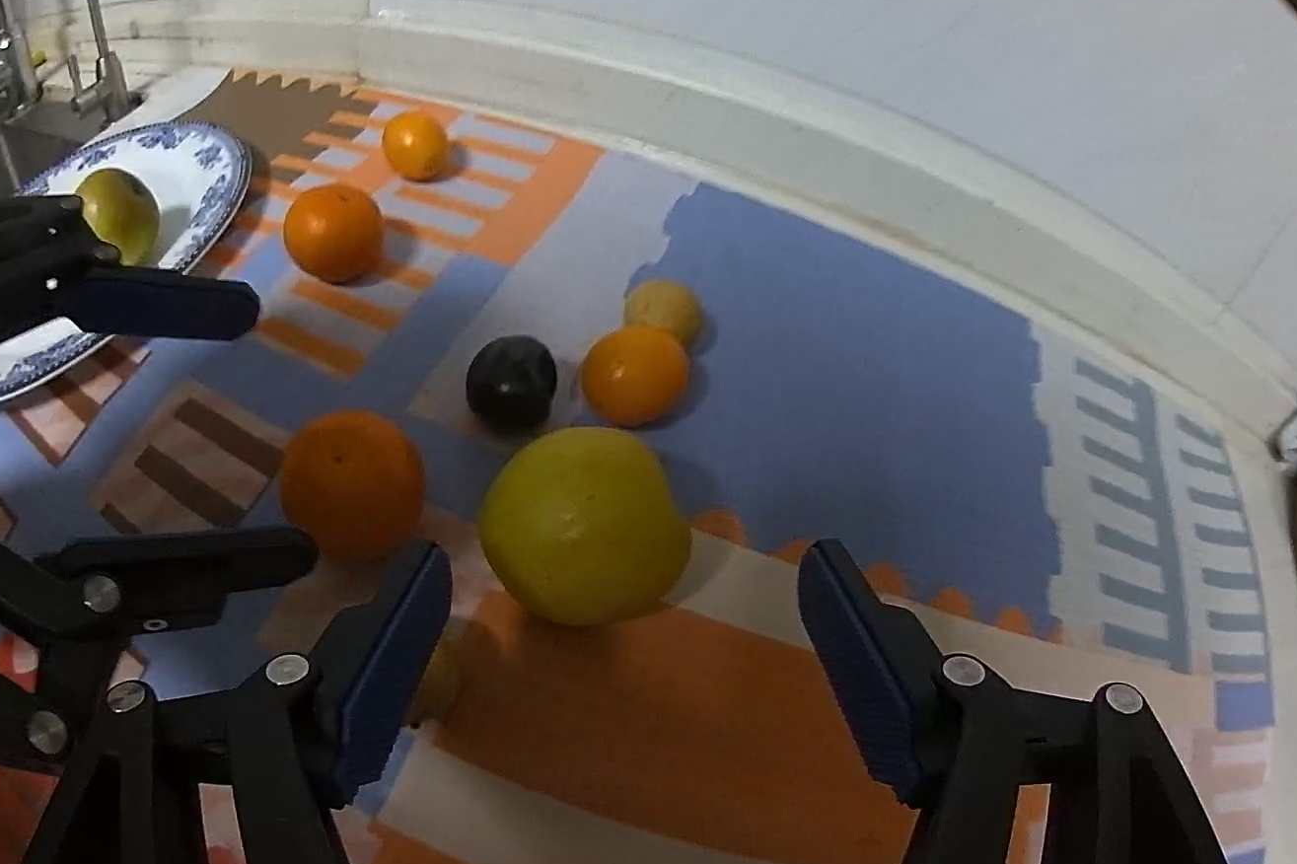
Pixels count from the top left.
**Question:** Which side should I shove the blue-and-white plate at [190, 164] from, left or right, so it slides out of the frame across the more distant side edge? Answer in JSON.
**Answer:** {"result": "left"}

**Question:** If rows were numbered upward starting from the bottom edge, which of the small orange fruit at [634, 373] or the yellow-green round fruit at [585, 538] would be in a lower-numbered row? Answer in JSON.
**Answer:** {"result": "the yellow-green round fruit"}

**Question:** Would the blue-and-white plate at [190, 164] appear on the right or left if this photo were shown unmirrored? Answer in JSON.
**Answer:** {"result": "left"}

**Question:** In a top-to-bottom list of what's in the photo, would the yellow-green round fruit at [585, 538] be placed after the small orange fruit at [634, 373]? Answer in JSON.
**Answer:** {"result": "yes"}

